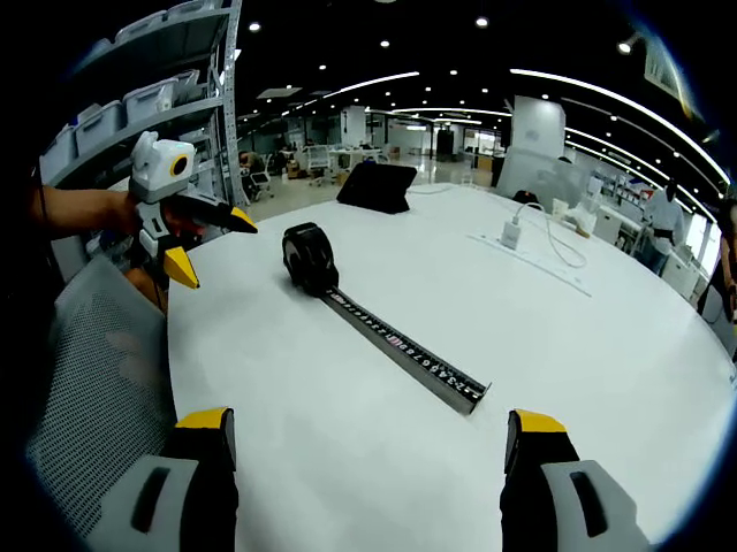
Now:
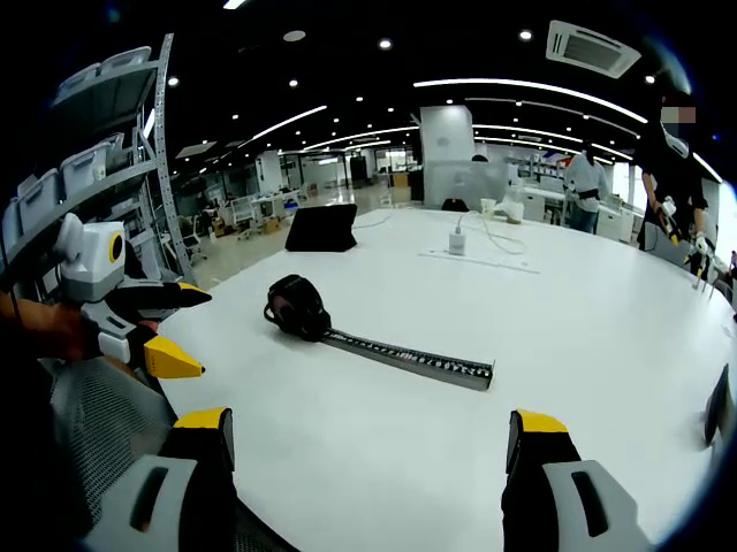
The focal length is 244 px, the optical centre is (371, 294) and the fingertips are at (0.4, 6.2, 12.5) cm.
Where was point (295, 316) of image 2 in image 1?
[301, 266]
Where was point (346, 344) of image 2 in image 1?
[342, 308]
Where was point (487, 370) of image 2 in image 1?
[478, 392]
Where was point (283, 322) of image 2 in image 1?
[292, 270]
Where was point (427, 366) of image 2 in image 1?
[414, 361]
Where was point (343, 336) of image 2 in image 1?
[344, 299]
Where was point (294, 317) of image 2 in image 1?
[299, 267]
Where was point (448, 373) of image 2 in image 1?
[433, 378]
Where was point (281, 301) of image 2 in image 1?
[291, 248]
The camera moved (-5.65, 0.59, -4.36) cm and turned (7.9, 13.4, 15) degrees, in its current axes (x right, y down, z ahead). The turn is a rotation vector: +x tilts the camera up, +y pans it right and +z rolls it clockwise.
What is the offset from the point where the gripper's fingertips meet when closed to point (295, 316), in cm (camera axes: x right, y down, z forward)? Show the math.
Match in image 1: (301, 266)
Lens distortion: small
Without the rotation = (301, 266) rotated by (-7.9, -13.4, -15) degrees = (233, 327)
Disparity in x = 233 - 295 = -62 px
Pixels from centre = 233 - 371 = -138 px
Depth = (focal length * move right - pixels from centre * move ahead) / disparity = (244 * (-5.65) - (-138) * (-4.36)) / (-62) = (-1378.6 - 601.68) / (-62) = -1980.28 / (-62) = 31.9 cm
Right of the camera ~ -10.3 cm
Down from the camera ~ 3.1 cm
From the fingertips = (right, down, depth) - fingertips = (-10.3, 3.1, 31.9) - (0.4, 6.2, 12.5) = (-10.7, -3.1, 19.4) cm
Would the fingertips close on that exact spot? no
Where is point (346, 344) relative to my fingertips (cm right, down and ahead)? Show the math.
Match in image 1: (342, 308)
Lens distortion: small
Without the rotation = (342, 308) rotated by (-7.9, -13.4, -15) degrees = (290, 359)
Disparity in x = 290 - 346 = -56 px
Pixels from centre = 290 - 371 = -81 px
Depth = (focal length * move right - pixels from centre * move ahead) / disparity = (244 * (-5.65) - (-81) * (-4.36)) / (-56) = (-1378.6 - 353.16) / (-56) = -1731.76 / (-56) = 30.9 cm
Right of the camera ~ -3.3 cm
Down from the camera ~ 6.5 cm
From the fingertips = (right, down, depth) - fingertips = (-3.3, 6.5, 30.9) - (0.4, 6.2, 12.5) = (-3.7, 0.3, 18.4) cm
Would the fingertips close on that exact spot? no
